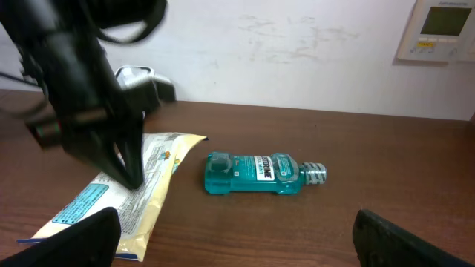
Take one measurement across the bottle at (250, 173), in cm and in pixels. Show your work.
Real size ≈ 17.5 cm
Endpoints: (205, 173), (326, 174)
Size in the image = √((326 - 205)² + (174 - 173)²) = 121 px
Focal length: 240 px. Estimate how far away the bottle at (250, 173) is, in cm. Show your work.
Depth = focal length × real size / size in the image = 240 × 17.5 / 121 = 34.7 cm
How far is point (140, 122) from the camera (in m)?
0.24
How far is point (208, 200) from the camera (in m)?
0.33
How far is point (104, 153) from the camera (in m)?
0.20
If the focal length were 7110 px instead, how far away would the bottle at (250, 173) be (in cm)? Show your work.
Depth = focal length × real size / size in the image = 7110 × 17.5 / 121 = 1028.3 cm
